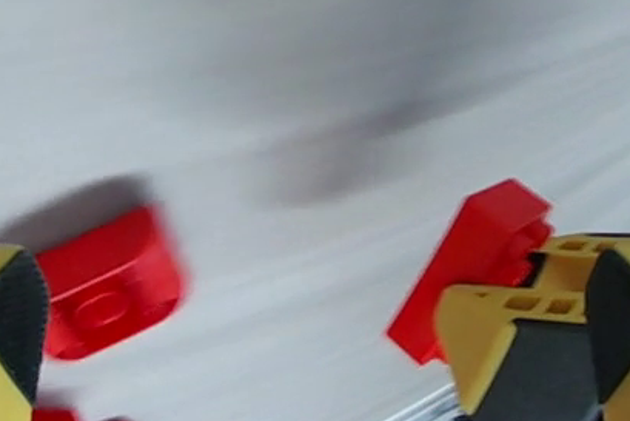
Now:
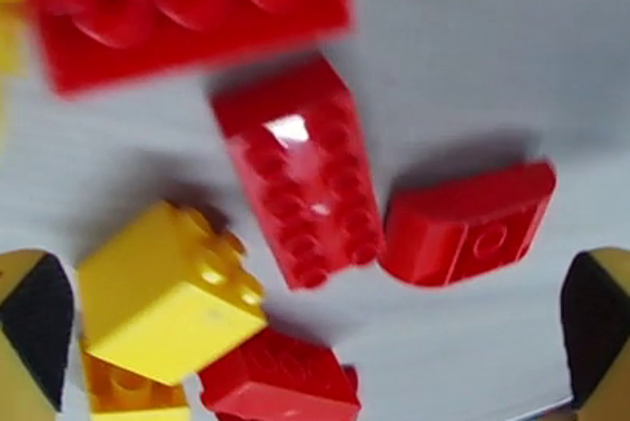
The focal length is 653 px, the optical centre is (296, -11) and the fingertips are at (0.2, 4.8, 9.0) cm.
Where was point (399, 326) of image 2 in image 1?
[122, 383]
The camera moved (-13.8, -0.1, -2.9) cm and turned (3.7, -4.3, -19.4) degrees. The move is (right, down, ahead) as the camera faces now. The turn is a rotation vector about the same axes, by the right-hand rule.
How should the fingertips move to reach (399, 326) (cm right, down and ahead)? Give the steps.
Same point in image 1: (122, 383)
Lens distortion: too large to triangulate
Depth ≈ 23.7 cm
Right of the camera ≈ 4.2 cm
Down from the camera ≈ 13.8 cm
From the fingertips = (right, down, depth) − fingertips = (4.2, 13.8, 23.7) − (0.2, 4.8, 9.0) = (4.0, 9.0, 14.7) cm
Between the fingers? no
